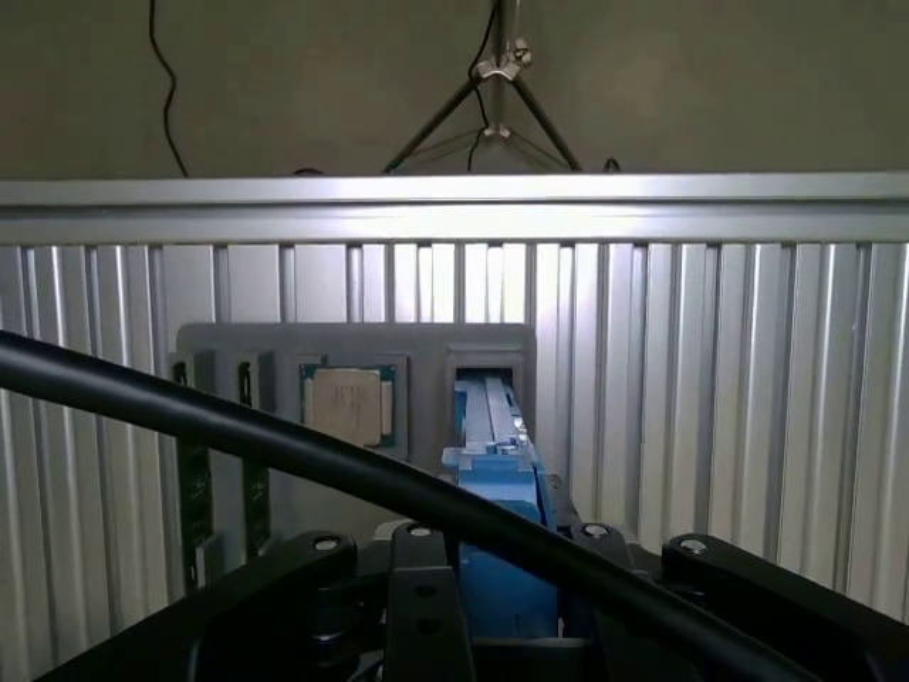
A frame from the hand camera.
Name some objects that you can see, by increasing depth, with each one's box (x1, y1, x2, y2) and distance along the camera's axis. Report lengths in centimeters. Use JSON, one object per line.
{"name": "green RAM module", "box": [172, 361, 213, 592], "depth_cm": 31.5}
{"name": "green RAM module", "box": [237, 362, 271, 561], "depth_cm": 32.0}
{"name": "black metal tripod", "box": [383, 0, 582, 173], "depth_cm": 73.0}

